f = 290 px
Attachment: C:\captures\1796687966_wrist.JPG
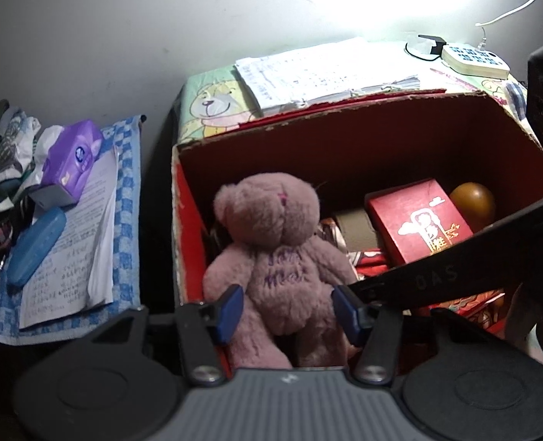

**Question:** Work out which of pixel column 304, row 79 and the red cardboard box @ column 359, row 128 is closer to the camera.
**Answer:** The red cardboard box @ column 359, row 128.

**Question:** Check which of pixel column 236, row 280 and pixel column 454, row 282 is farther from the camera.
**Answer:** Pixel column 236, row 280.

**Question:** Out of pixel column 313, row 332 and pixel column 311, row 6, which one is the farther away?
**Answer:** Pixel column 311, row 6.

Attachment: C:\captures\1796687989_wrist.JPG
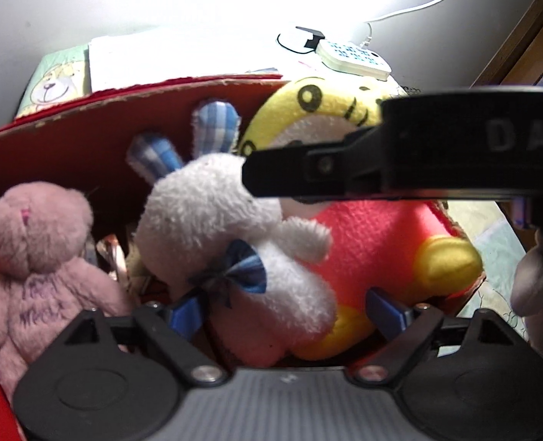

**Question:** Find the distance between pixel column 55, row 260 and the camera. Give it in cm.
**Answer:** 10.8 centimetres.

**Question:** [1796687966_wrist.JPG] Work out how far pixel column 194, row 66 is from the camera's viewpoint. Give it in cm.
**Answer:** 51.3 centimetres.

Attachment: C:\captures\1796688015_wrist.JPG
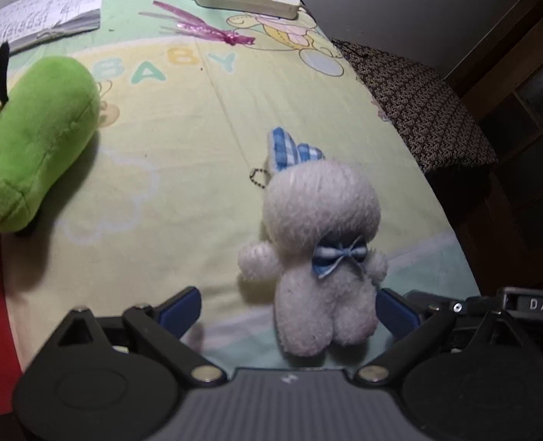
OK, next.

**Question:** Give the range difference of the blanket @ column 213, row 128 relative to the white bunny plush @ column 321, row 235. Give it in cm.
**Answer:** 8.4 centimetres.

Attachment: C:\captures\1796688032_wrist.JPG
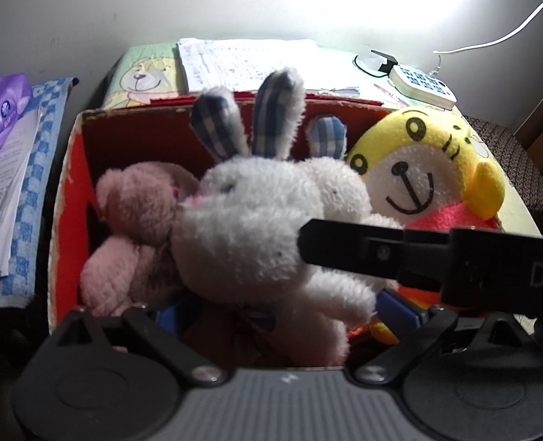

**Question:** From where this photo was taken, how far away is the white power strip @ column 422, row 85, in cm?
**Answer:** 51.1 centimetres.

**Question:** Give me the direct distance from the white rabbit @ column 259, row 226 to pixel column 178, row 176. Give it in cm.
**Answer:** 6.8 centimetres.

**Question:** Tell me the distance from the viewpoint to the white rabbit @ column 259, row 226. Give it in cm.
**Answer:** 10.5 centimetres.

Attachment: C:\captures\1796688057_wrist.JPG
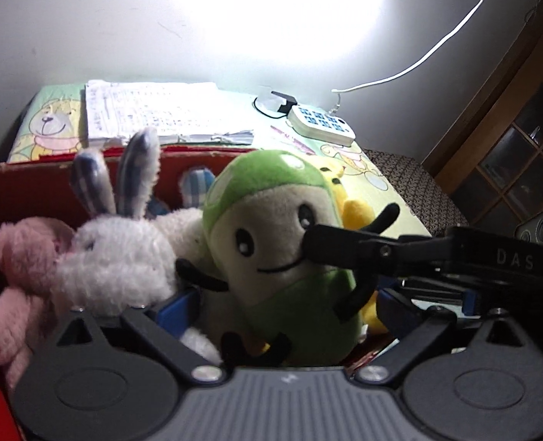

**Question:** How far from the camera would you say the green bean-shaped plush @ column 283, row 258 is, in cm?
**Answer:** 12.6 centimetres.

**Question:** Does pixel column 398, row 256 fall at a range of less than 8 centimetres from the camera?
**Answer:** No.

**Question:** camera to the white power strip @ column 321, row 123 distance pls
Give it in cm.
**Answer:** 62.6 centimetres.

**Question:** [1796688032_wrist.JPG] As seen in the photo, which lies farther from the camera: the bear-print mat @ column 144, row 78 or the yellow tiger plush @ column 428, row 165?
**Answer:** The bear-print mat.

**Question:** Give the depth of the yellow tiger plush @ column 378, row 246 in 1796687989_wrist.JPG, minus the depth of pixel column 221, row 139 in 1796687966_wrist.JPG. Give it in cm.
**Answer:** -4.5 centimetres.

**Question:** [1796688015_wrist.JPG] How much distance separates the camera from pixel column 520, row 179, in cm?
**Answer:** 87.0 centimetres.

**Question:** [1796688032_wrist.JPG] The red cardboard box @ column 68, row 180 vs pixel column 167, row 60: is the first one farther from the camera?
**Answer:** No.

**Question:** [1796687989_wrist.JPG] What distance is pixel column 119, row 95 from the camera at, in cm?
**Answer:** 13.5 centimetres.

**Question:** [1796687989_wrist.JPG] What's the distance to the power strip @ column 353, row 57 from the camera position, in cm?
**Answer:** 50.5 centimetres.

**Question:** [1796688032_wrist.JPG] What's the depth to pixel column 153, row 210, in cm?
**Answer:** 13.7 centimetres.

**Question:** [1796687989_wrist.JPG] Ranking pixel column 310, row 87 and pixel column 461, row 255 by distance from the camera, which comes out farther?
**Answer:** Pixel column 310, row 87.

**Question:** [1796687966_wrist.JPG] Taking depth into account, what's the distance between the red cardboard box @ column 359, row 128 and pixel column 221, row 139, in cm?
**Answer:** 10.6 centimetres.

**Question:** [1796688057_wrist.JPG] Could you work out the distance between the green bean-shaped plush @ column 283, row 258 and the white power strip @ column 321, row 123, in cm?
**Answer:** 56.5 centimetres.

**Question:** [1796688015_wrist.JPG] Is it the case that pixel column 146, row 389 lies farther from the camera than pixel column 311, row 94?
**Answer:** No.

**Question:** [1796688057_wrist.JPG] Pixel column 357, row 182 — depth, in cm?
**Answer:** 57.4 centimetres.

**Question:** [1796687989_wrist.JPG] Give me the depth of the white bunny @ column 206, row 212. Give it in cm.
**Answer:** 12.1 centimetres.

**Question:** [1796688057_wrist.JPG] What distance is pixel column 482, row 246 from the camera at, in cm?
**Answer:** 8.1 centimetres.

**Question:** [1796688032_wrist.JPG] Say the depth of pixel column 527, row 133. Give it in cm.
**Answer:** 96.4 centimetres.

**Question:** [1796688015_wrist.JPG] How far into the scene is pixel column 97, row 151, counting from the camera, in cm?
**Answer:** 18.7 centimetres.

